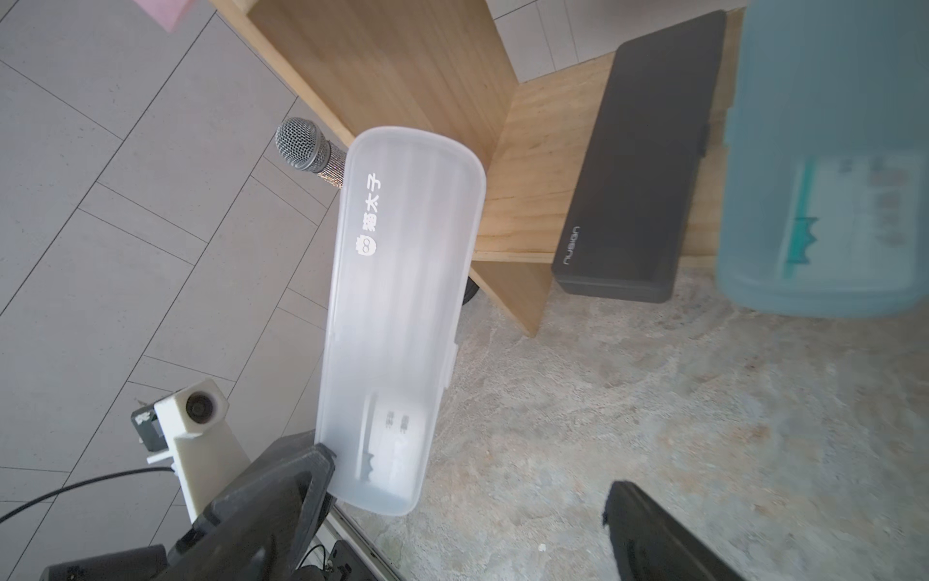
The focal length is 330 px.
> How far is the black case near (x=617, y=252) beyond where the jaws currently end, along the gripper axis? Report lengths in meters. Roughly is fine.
0.13 m
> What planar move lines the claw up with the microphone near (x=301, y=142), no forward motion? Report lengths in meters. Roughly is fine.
0.16 m to the left and 0.08 m up
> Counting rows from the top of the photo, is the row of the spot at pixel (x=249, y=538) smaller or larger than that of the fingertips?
Larger
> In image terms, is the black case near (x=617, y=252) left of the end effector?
No
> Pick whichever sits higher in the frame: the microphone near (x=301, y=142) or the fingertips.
The microphone near (x=301, y=142)
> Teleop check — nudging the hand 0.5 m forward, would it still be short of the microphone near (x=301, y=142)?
No
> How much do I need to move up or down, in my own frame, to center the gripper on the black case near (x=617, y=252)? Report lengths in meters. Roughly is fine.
0.03 m up
